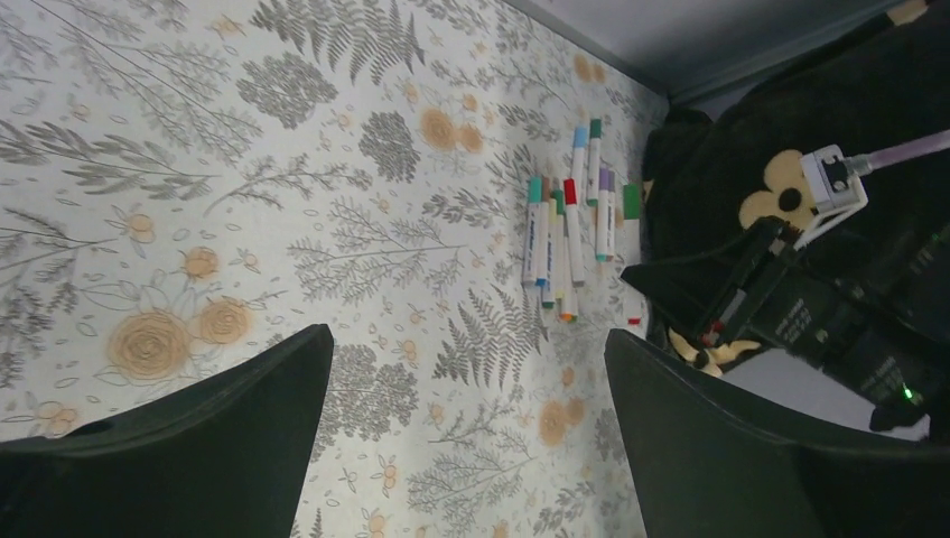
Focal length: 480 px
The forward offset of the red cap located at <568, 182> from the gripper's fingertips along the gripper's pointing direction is 35 centimetres.
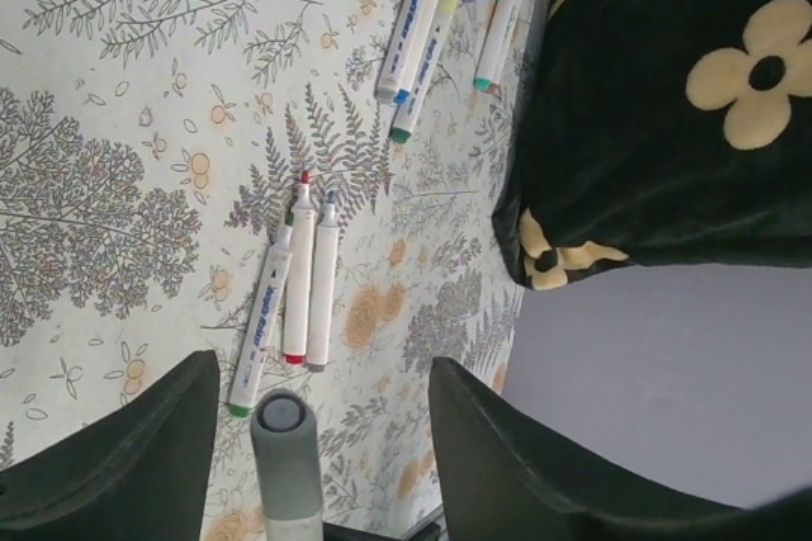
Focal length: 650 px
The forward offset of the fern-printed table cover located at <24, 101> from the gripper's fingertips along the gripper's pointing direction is 11 centimetres.
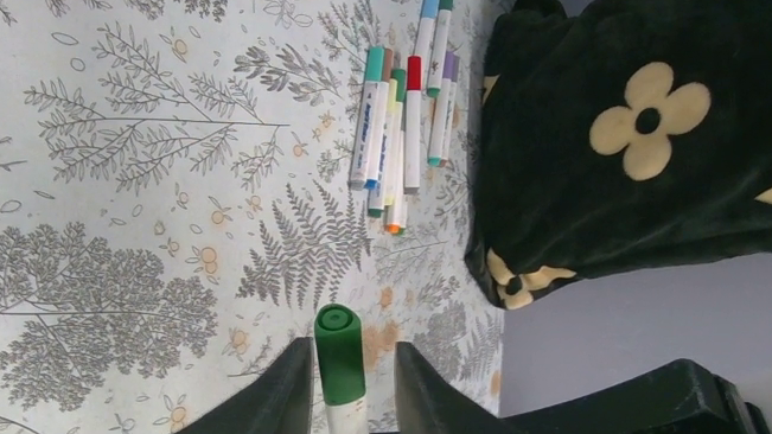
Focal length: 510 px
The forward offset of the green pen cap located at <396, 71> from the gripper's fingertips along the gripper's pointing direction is 35 centimetres.
